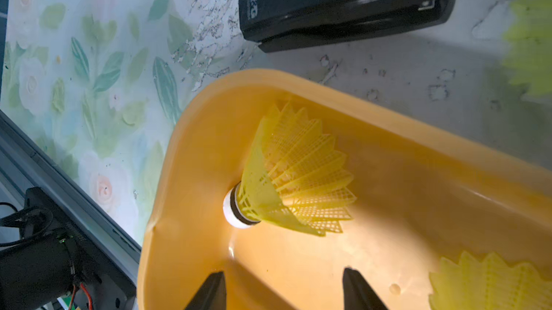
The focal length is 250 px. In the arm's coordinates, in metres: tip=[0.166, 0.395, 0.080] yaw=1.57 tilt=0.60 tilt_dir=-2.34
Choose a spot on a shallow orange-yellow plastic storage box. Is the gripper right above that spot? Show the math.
Shallow orange-yellow plastic storage box: pixel (417, 187)
Where the gripper would land: (322, 218)
Offset right in the picture: about 0.051 m
Offset up in the picture: about 0.025 m
Picture right, in the arm's axes = (cos(yaw), sin(yaw)) = (cos(1.57), sin(1.57)) = (0.001, 1.000)
Picture up, in the arm's axes = (-sin(yaw), cos(yaw)) = (-1.000, 0.001)
Move = offset right * picture right + offset up * picture up = 0.051 * (0.001, 1.000) + 0.025 * (-1.000, 0.001) = (-0.025, 0.051) m
Target = tip + move = (0.166, 0.395) + (-0.025, 0.051) = (0.141, 0.446) m
Distance to move = sqrt((-0.025)^2 + 0.051^2) = 0.057 m
Lined up (within 0.02 m)? 0.057 >= 0.02, so no
